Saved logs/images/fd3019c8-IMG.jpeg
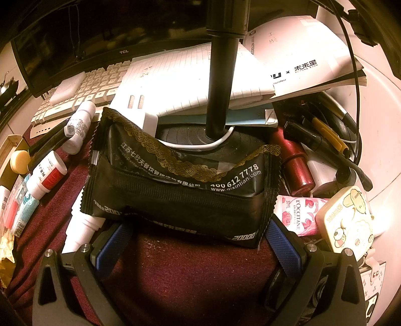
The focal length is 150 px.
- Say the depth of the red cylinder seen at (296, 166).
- 115 mm or so.
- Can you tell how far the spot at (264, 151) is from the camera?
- Somewhere near 84 mm.
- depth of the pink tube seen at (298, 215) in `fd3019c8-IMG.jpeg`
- The depth is 105 mm.
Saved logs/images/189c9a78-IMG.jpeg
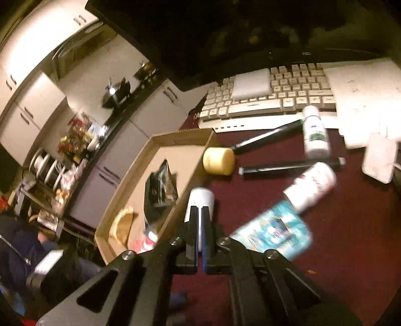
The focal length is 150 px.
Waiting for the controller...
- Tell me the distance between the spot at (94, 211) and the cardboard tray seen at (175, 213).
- Straight line: 967 mm.
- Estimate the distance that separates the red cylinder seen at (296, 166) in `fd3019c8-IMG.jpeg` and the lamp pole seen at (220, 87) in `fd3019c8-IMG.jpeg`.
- It's about 90 mm.
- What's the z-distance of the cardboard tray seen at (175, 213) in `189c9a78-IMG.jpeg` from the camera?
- Estimated at 206 mm.
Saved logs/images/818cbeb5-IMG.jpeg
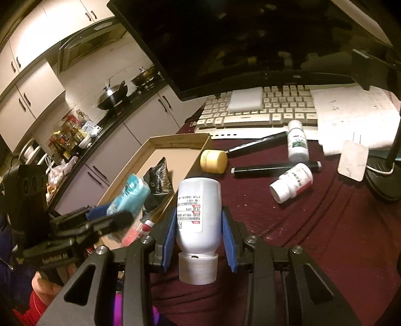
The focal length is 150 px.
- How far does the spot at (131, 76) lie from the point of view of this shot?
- That's 1360 mm.
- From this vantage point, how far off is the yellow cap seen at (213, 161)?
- Roughly 251 mm.
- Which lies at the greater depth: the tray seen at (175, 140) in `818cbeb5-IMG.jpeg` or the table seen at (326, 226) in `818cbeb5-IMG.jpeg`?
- The tray sits farther back.
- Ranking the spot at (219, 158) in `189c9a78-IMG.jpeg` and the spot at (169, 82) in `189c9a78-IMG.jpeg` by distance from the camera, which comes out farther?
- The spot at (169, 82) in `189c9a78-IMG.jpeg` is farther.
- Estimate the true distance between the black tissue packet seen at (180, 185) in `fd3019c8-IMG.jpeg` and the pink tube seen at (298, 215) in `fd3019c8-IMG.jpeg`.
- About 101 mm apart.
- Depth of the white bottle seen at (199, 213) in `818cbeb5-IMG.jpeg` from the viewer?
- It's roughly 102 mm from the lens.
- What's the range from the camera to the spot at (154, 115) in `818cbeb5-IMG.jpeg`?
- I'd estimate 1147 mm.
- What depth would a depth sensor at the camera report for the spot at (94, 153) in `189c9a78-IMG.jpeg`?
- Its depth is about 863 mm.
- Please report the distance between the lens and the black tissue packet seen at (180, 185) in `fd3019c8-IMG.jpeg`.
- Roughly 78 mm from the viewpoint.
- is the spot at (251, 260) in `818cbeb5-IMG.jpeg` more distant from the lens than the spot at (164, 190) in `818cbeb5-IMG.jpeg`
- no
